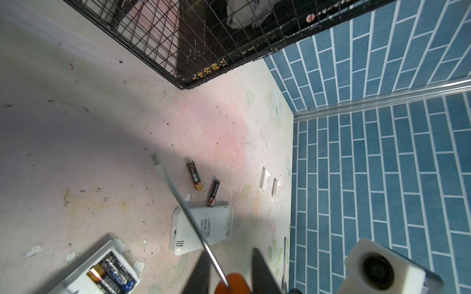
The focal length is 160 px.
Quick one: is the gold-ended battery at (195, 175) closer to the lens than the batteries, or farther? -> Farther.
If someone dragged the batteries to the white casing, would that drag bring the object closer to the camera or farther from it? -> Farther.
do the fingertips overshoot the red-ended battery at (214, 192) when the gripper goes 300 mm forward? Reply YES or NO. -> YES.
